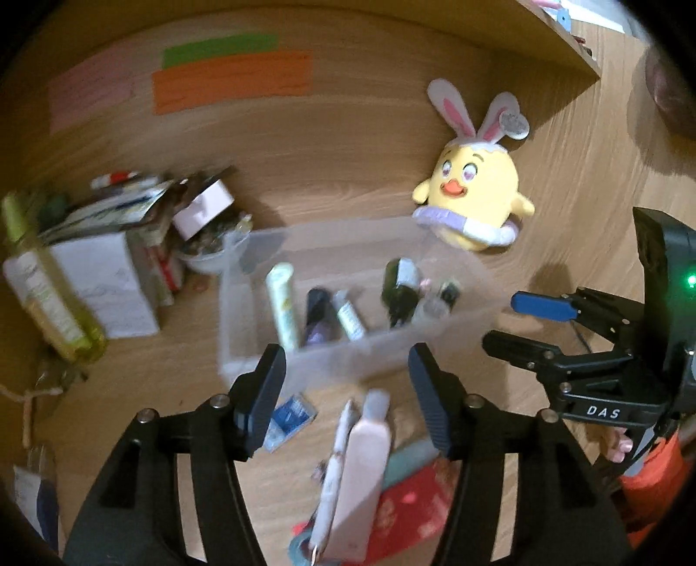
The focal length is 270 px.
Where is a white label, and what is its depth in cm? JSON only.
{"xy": [407, 274], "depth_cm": 28.3}
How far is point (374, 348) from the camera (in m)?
0.20
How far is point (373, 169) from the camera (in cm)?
39.9
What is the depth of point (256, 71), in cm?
24.0
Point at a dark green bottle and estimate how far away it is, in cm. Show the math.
Pixel: (399, 293)
Edges: (382, 291), (418, 294)
Size in pixels = sqrt((418 - 382)^2 + (294 - 291)^2) = 36 px
Actual size: about 3.9 cm
Depth = focal length * actual size / size in pixels = 270 * 3.9 / 36 = 29.2 cm
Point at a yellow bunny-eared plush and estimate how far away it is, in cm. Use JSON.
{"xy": [474, 180], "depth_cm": 32.4}
